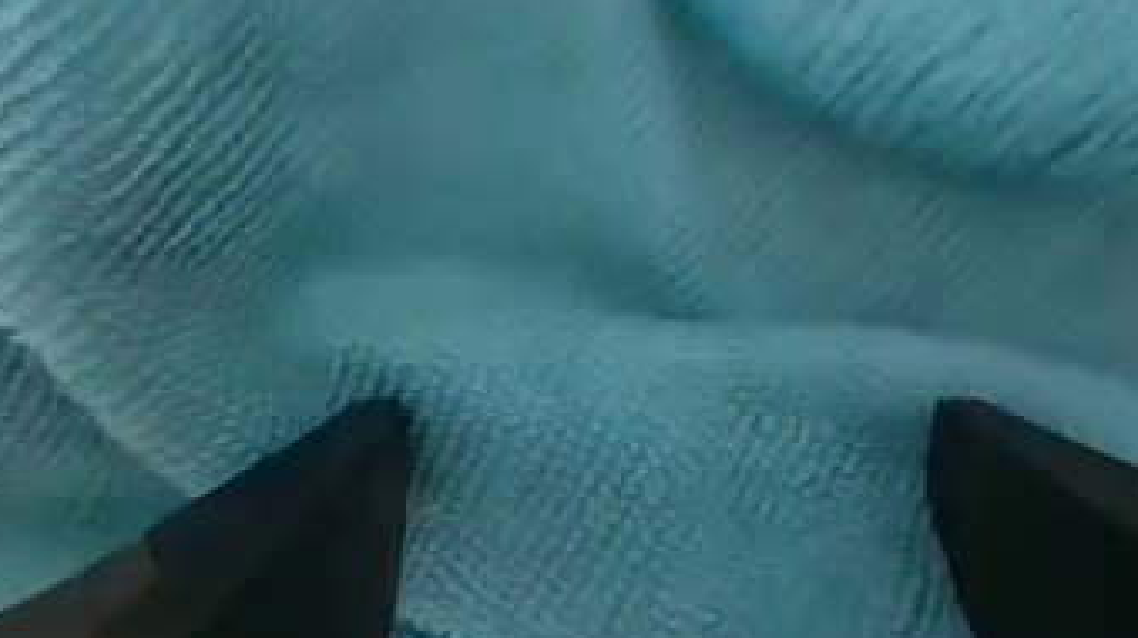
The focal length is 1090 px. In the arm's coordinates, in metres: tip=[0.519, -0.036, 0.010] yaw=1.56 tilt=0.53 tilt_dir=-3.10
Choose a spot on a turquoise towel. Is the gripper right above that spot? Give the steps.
Turquoise towel: pixel (602, 169)
Spot straight below the gripper: (675, 468)
Gap right in the picture ≈ -0.007 m
Gap up in the picture ≈ 0.031 m
Picture right, in the arm's axes = (cos(yaw), sin(yaw)) = (cos(1.56), sin(1.56)) = (0.011, 1.000)
Picture up, in the arm's axes = (-sin(yaw), cos(yaw)) = (-1.000, 0.011)
Move = gap right × picture right + gap up × picture up = -0.007 × (0.011, 1.000) + 0.031 × (-1.000, 0.011) = (-0.031, -0.007) m
Target = tip + move = (0.519, -0.036) + (-0.031, -0.007) = (0.488, -0.043) m
Length of the move = √((-0.031)² + (-0.007)²) = 0.032 m
Lined up (within 0.02 m)? 0.032 ≥ 0.02, so no
